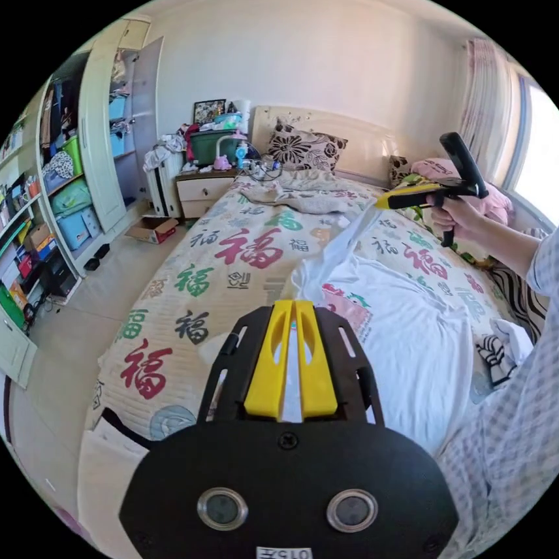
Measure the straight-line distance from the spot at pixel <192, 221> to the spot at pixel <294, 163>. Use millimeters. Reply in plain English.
Roughly 977 mm in a straight line.
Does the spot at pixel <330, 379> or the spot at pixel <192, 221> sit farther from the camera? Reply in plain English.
That would be the spot at pixel <192, 221>.
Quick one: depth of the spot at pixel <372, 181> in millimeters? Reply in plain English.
I'd say 1487 mm.
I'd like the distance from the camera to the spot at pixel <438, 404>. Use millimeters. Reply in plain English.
Looks like 214 mm.
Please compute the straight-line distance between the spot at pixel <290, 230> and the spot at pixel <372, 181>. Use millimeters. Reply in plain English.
I'd say 1433 mm.
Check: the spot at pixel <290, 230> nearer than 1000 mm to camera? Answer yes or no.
Yes.
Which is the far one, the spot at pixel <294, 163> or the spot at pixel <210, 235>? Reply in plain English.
It's the spot at pixel <294, 163>.
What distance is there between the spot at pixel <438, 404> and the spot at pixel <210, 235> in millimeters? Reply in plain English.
781 mm or so.
